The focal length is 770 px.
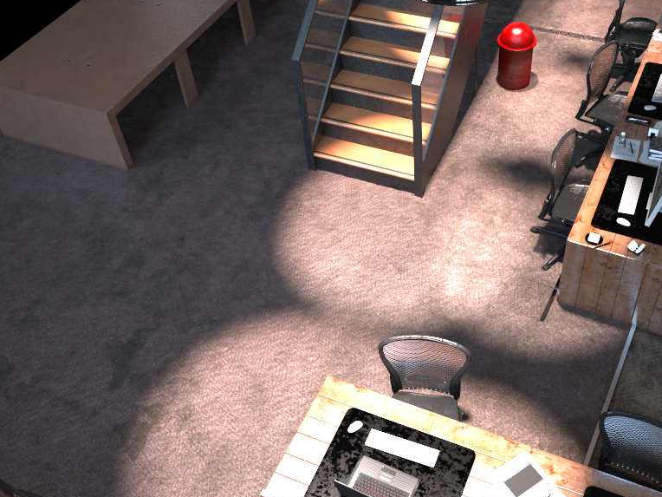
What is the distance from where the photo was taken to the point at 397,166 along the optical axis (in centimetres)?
721

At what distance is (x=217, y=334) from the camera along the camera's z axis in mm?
6345

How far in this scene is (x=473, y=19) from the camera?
7287 mm

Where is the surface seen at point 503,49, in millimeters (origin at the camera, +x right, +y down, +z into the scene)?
(1811, -2089, 7897)

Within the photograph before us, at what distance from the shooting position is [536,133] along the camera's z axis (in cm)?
767

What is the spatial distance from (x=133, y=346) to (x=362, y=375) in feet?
6.22

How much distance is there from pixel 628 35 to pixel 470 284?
11.6ft

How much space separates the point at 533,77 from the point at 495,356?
375 cm

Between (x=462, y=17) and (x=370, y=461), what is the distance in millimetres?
4243

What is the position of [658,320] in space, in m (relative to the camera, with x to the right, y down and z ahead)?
(2.51, 0.55, 5.80)

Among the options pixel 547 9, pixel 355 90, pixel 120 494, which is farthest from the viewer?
pixel 547 9

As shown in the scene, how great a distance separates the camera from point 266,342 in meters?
6.24

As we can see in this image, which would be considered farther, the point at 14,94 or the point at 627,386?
the point at 14,94

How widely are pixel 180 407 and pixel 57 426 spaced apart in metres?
0.92

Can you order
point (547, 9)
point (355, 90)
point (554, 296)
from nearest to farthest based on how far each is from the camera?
point (554, 296), point (355, 90), point (547, 9)

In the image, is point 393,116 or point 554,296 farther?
point 393,116

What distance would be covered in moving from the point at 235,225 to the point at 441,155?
2.12 m

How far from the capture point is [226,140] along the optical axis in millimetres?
8053

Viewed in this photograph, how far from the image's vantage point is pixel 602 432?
448 centimetres

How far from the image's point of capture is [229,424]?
5763mm

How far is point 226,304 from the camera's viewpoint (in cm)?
655

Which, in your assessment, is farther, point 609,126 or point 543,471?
point 609,126

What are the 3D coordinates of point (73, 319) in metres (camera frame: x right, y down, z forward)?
(-2.16, 0.59, 6.60)
